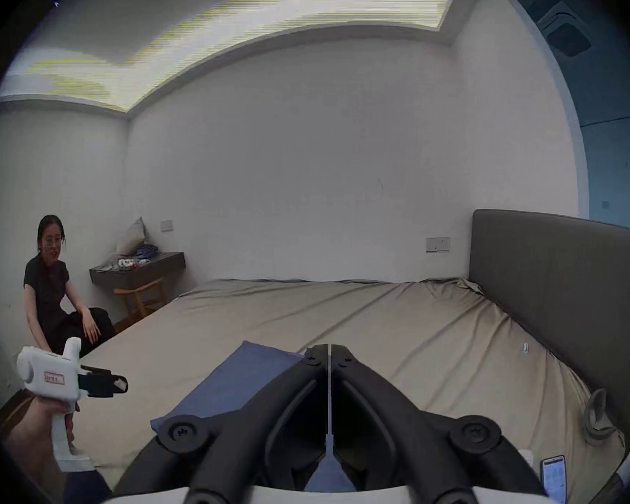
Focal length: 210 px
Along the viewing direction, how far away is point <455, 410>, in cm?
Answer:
35.4 cm
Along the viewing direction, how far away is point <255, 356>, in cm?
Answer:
67.3 cm
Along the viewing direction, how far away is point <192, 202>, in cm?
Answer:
150.6 cm
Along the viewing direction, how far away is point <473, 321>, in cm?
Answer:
72.9 cm
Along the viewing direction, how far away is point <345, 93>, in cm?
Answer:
114.2 cm
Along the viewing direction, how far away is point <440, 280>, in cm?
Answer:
125.2 cm
